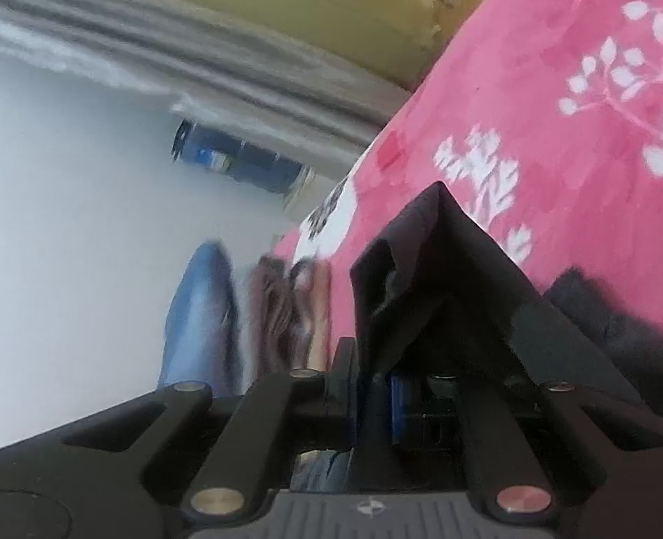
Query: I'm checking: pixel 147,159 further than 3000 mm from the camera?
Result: No.
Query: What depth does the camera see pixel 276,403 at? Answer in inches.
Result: 3.4 in.
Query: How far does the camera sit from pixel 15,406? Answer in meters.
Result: 1.168 m.
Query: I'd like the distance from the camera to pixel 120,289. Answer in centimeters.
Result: 141.8 cm.
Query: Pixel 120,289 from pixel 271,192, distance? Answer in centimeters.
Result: 58.6 cm.
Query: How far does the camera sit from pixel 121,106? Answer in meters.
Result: 1.615 m.
